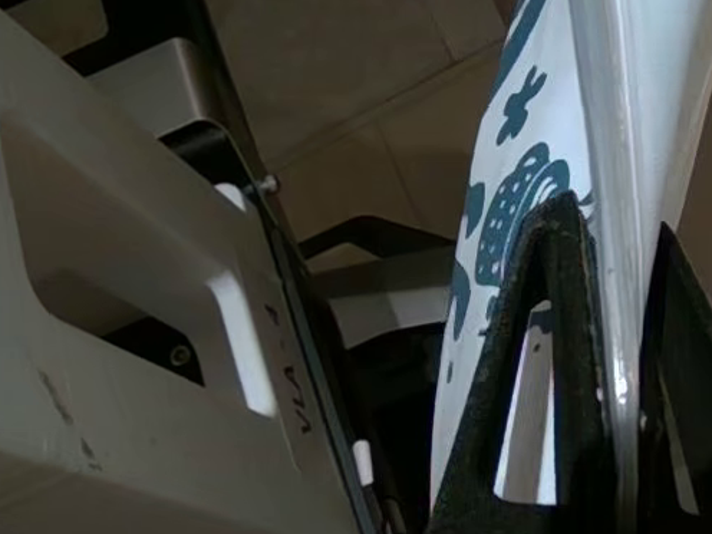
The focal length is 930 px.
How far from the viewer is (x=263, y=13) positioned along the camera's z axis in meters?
1.364

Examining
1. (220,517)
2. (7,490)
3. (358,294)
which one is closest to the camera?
(7,490)

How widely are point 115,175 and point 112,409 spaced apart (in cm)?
9.7

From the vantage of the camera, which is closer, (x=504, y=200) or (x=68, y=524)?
(x=504, y=200)

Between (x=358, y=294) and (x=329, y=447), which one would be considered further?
(x=358, y=294)

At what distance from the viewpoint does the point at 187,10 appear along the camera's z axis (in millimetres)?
505

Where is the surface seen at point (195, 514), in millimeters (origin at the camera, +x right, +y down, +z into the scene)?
(-44, 69, 275)

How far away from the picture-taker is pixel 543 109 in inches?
5.61

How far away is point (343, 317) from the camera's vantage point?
84.0 cm

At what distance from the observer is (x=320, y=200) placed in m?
1.222

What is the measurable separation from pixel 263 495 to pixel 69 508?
0.091m

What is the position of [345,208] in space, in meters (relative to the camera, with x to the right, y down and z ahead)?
(-0.010, -0.076, 1.201)

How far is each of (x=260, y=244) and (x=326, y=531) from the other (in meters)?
0.139

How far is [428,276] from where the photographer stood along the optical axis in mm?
830

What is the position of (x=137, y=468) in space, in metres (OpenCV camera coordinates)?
(-0.053, 0.050, 0.246)

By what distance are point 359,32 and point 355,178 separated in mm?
218

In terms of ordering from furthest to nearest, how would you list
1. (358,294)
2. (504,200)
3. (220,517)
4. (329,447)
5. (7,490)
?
(358,294)
(329,447)
(220,517)
(7,490)
(504,200)

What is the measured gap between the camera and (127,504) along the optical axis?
248mm

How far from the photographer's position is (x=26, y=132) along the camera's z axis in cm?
27.3

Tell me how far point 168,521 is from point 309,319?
18.7 centimetres

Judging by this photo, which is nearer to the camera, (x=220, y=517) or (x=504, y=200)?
(x=504, y=200)

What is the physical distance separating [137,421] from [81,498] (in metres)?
0.028

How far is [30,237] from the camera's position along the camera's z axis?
31.7cm
